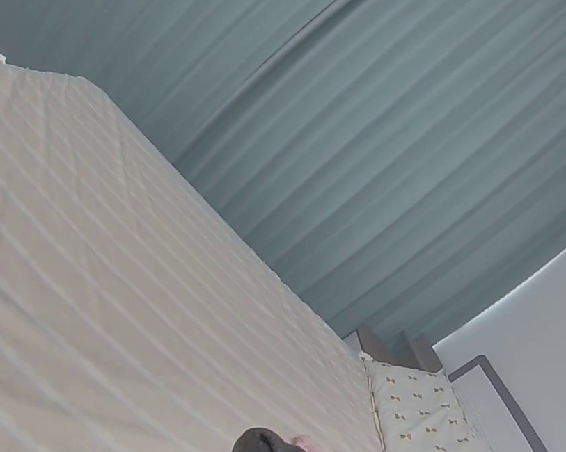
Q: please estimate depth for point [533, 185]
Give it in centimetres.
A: around 159.8cm
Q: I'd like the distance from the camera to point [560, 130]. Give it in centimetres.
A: around 151.6cm
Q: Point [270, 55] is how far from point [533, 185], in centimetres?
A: around 139.2cm
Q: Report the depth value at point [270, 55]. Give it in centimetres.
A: around 153.5cm
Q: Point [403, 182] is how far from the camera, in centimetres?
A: around 164.5cm
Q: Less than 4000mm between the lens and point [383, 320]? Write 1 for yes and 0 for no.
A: 1
